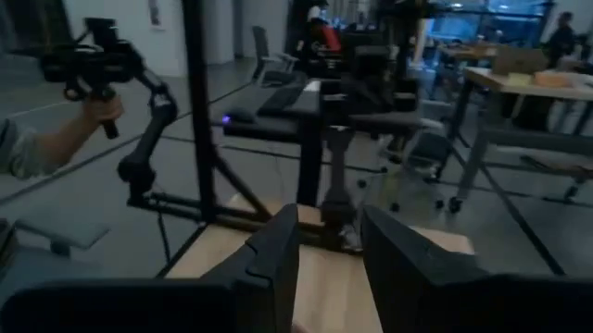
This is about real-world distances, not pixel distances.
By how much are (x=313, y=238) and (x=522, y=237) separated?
203.5cm

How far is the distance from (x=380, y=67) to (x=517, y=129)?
1.934 m

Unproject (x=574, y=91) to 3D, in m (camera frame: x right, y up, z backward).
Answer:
(1.598, 0.447, -1.732)

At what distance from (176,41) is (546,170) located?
4.767m

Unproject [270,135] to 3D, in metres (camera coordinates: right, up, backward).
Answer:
(-0.102, 0.116, -1.074)

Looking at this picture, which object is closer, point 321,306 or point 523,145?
point 321,306

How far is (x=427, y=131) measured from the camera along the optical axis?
8.468 feet

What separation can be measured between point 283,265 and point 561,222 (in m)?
3.076

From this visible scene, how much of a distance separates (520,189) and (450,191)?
711 mm

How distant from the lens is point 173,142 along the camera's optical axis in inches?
116.60

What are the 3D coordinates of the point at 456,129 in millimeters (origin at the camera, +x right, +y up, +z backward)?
(1317, 326, -2505)

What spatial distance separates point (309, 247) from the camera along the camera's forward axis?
0.829 metres

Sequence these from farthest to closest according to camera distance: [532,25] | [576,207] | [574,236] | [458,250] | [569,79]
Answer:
[532,25]
[576,207]
[574,236]
[569,79]
[458,250]

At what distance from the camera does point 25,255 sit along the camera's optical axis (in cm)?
79.2

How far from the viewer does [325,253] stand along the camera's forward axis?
81.2 centimetres

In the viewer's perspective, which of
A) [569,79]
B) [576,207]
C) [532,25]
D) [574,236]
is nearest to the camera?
[569,79]

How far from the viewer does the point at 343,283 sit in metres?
0.726

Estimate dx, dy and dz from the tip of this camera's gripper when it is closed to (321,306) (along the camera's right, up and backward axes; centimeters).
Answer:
(3.9, -28.9, -55.5)

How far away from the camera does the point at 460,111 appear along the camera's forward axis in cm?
243.5

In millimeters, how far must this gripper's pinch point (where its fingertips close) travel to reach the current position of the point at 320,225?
799

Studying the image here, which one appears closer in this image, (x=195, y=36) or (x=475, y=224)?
(x=195, y=36)

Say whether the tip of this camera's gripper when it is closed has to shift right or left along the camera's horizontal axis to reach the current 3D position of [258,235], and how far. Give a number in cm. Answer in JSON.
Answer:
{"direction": "left", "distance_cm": 2.1}

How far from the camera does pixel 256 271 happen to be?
61mm

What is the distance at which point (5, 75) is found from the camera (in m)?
4.202

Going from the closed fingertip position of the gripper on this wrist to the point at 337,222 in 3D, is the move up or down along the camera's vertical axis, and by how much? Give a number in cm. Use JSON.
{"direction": "down", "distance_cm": 13.0}

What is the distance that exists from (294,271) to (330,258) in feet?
2.450

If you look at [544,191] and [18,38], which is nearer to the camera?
[544,191]
